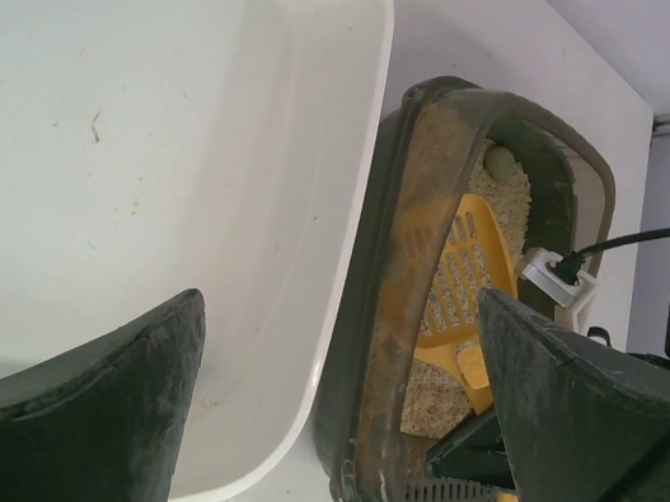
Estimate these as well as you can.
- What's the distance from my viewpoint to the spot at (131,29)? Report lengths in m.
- About 0.295m
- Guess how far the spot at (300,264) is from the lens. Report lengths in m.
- About 0.324m
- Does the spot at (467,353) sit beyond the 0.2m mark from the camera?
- Yes
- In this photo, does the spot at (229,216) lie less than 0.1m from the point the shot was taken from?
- No
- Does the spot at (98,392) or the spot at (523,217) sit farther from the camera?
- The spot at (523,217)
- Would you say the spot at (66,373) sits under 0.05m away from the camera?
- No
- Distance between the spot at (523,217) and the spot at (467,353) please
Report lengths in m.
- About 0.245m
